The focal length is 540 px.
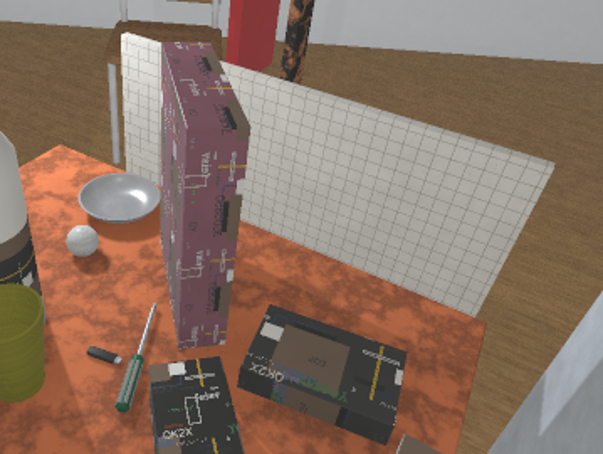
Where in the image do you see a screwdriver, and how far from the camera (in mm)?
(133, 372), 573 mm

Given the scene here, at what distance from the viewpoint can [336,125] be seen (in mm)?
905

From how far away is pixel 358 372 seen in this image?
1.984 ft

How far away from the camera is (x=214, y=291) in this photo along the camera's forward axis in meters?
0.582

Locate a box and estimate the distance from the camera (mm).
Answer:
(325, 374), 595 mm

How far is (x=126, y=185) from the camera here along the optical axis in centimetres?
83.6

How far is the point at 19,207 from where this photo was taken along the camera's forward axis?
1.647 ft

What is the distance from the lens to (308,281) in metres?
0.755

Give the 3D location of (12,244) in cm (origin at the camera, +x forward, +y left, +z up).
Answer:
(50.8, 28.8, -1.8)

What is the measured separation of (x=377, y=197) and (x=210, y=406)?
540 mm

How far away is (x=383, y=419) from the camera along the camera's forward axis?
56.5 cm

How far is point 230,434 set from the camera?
1.588 ft

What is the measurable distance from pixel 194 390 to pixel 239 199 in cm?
18.7

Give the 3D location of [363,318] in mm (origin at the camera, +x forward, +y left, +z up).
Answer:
(719, -77, -118)
